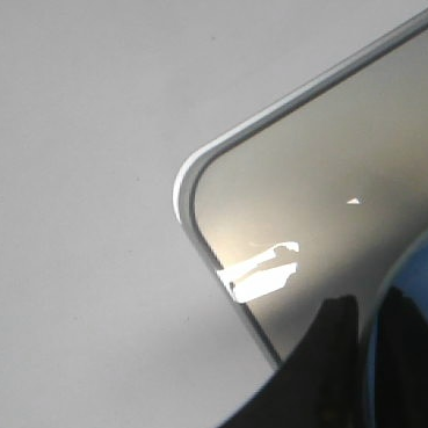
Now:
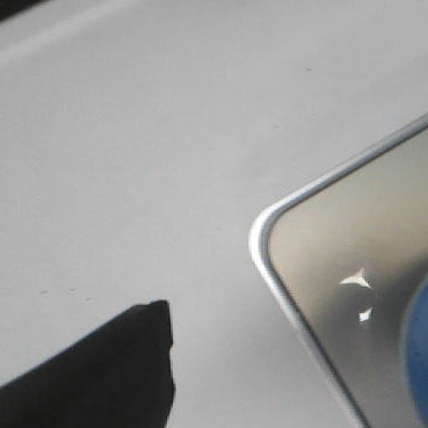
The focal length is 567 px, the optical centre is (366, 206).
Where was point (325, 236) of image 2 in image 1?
[273, 188]
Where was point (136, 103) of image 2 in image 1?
[17, 5]
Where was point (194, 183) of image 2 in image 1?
[102, 115]
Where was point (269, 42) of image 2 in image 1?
out of view
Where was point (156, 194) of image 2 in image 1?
[51, 130]
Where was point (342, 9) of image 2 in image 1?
out of view
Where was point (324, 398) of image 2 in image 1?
hidden
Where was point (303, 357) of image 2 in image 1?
[256, 341]
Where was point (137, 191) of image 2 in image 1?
[26, 127]
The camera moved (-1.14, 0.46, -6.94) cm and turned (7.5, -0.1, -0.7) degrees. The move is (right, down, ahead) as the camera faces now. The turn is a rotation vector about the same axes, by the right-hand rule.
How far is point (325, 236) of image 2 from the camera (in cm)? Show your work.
In image 1: (273, 188)
Lens distortion: small
Without the rotation = (273, 188) rotated by (-7.5, 0.1, 0.7) degrees = (273, 261)
Disparity in x = 273 − 325 = -52 px
Pixels from centre = 273 − 366 = -93 px
Depth = (focal length × move right − pixels from centre × move ahead) ÷ disparity = (567 × (-1.14) − (-93) × (-6.94)) ÷ (-52) = (-646.38 − 645.42) ÷ (-52) = -1291.8 ÷ (-52) = 24.8 cm
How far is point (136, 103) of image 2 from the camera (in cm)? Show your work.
In image 1: (17, 5)
Lens distortion: small
Without the rotation = (17, 5) rotated by (-7.5, 0.1, 0.7) degrees = (33, 81)
Disparity in x = 33 − 136 = -103 px
Pixels from centre = 33 − 366 = -333 px
Depth = (focal length × move right − pixels from centre × move ahead) ÷ disparity = (567 × (-1.14) − (-333) × (-6.94)) ÷ (-103) = (-646.38 − 2311.02) ÷ (-103) = -2957.4 ÷ (-103) = 28.7 cm
